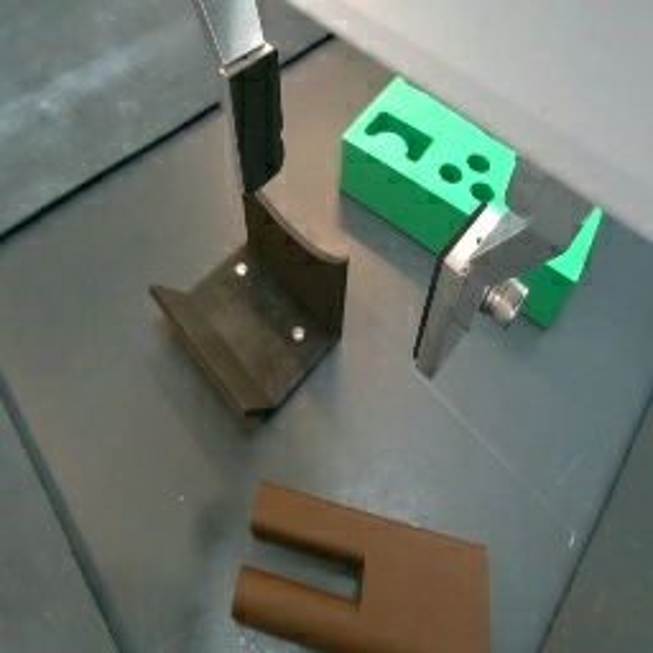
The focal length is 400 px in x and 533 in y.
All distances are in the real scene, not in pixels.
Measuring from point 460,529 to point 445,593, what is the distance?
1.89 inches

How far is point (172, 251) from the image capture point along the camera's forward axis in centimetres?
38.6

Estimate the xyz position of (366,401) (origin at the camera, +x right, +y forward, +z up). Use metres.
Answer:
(0.038, 0.318, -0.045)

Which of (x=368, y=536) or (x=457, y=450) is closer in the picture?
(x=368, y=536)

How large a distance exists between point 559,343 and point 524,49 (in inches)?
13.37

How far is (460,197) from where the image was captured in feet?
1.159

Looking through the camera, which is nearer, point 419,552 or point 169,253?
point 419,552

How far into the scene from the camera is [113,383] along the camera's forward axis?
32.1 centimetres

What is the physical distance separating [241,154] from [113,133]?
355 mm

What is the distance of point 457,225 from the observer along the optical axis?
356 millimetres

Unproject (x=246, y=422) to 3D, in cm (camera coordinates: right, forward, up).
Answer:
(-5.6, 30.9, -5.6)

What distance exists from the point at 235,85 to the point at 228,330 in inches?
8.42

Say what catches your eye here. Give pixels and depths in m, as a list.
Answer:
- fixture [256, 312]: 0.346 m
- green board [432, 167]: 0.373 m

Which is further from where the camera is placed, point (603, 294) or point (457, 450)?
point (603, 294)

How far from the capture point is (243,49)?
0.459 feet

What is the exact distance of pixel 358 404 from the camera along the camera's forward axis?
0.318 m

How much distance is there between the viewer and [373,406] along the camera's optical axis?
1.039ft

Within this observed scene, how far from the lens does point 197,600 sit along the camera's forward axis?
0.253 meters
